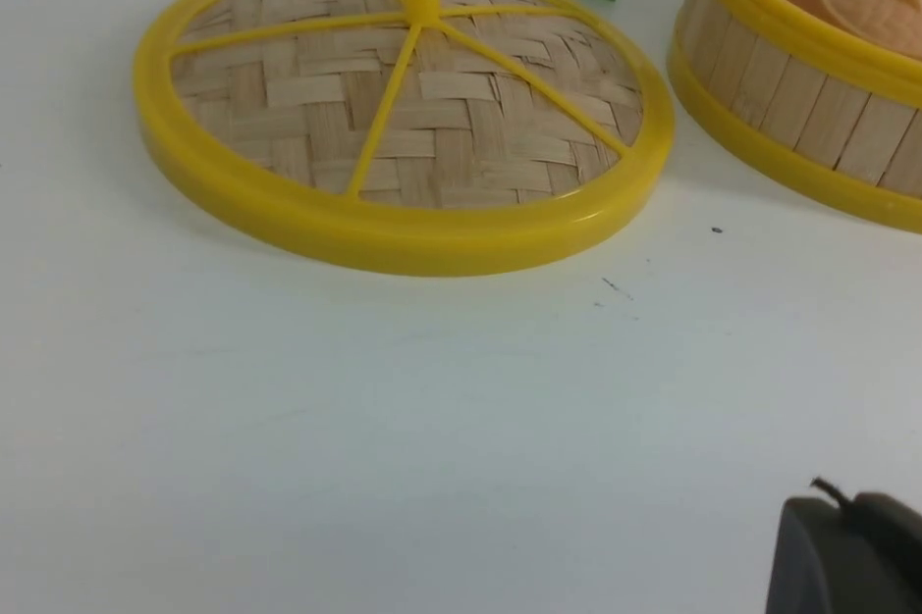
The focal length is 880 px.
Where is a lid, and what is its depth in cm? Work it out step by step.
Pixel: (428, 93)
Edges: (193, 123), (672, 123)
Span in pixels = 672 - 193 = 479 px
Actual span ≈ 19.3 cm
Distance = focal length × actual span / span in pixels = 880 × 19.3 / 479 = 35.5 cm
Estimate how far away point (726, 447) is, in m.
0.272
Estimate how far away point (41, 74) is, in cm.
36.5
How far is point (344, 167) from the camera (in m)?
0.311
